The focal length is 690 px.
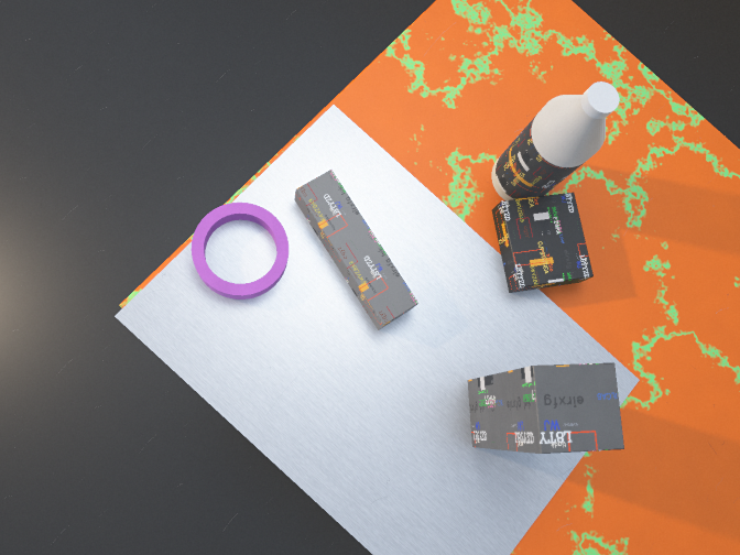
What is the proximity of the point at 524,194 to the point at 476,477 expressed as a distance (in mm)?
313

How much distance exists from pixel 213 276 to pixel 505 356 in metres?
0.329

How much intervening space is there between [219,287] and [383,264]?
17.2cm

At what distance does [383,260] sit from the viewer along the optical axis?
73.3 cm

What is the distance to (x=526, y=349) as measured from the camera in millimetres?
776

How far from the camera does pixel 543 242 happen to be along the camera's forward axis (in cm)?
76.8

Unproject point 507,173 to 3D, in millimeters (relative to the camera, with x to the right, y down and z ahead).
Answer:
(152, -115, 768)

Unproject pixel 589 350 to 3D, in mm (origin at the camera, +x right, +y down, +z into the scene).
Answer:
(249, 83, 786)

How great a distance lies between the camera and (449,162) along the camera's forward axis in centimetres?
81.0

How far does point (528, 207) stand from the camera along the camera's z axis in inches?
30.48

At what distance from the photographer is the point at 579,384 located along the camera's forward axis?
577 mm

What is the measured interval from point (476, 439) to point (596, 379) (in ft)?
0.618

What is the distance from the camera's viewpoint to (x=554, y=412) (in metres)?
0.569

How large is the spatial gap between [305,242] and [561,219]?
0.287 meters

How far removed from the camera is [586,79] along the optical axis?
0.860 metres

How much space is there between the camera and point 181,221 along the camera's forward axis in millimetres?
1603

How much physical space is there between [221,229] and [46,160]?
3.403 ft

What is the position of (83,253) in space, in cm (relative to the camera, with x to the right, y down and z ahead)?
(-64.2, -5.3, 155.5)
